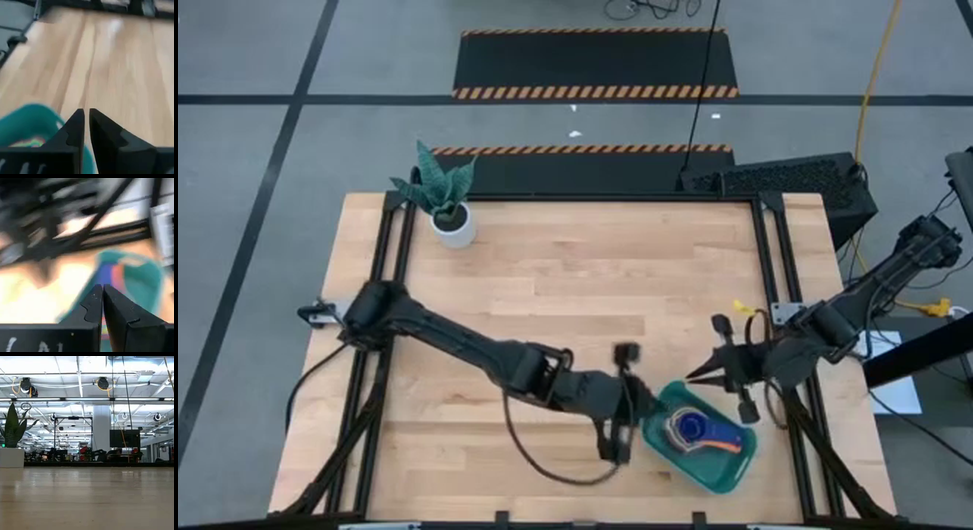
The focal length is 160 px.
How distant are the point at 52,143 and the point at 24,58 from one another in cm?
40.2

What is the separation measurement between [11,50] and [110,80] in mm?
292

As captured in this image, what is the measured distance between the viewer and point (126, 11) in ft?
2.066

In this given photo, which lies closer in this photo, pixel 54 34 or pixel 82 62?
pixel 82 62

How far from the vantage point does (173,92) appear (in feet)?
1.285

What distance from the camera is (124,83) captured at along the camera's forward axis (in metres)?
0.394

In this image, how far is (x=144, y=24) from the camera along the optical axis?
58.7cm

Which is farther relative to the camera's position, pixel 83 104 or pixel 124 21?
pixel 124 21

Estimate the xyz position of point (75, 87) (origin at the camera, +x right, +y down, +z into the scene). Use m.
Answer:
(-0.028, 0.000, 0.371)

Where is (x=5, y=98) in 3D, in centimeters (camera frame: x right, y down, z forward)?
(-18.1, 2.6, 32.7)

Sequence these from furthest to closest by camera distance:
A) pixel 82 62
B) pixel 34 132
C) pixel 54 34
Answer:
pixel 54 34, pixel 82 62, pixel 34 132

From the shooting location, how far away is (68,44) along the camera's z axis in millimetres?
473

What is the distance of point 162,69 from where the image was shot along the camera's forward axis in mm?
441

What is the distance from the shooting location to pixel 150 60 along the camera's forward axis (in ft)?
1.512

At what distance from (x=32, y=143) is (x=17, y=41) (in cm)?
32.7

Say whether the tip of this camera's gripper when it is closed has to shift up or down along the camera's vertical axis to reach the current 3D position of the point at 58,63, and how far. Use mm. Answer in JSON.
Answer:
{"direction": "up", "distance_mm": 84}

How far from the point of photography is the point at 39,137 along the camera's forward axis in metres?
0.279

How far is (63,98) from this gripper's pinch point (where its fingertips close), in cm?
24.2

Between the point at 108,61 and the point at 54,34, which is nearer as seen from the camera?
the point at 108,61

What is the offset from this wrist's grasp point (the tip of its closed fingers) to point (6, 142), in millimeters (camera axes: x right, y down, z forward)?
(-130, 72, 132)

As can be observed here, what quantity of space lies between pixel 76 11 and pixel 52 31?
0.537ft

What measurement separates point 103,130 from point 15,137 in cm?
23.0

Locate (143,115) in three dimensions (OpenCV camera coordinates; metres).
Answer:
(0.117, 0.059, 0.342)

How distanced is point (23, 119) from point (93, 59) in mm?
264

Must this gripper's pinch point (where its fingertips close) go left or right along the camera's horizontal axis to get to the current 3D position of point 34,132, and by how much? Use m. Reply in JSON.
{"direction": "left", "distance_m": 0.094}

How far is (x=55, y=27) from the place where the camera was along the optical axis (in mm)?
528

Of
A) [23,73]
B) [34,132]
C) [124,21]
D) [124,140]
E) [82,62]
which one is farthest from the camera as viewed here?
[124,21]
